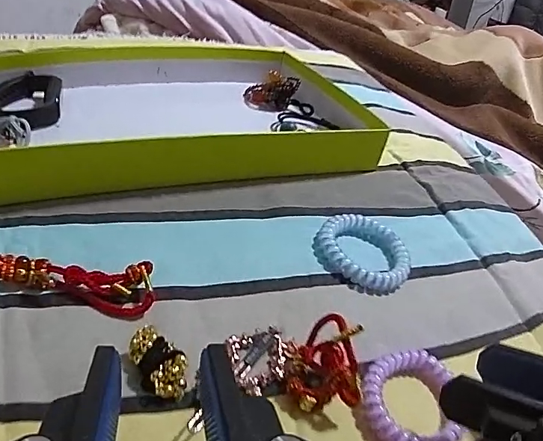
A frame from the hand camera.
Compute the depth of the point at [443, 347] in camera coordinates. Use millimetres. Answer: 210
I wonder if the point at [381, 386] is further away from the camera than the point at [461, 321]. (yes/no) Answer: No.
Depth-wise, the point at [518, 134] or the point at [334, 352]: which comes first? Answer: point at [334, 352]
Work out how far the point at [46, 239] is from the camera's viewpoint. Use millimetres. Answer: 194
how about the point at [190, 71], is it farther than 100 mm from the camera
(yes/no) Answer: Yes.
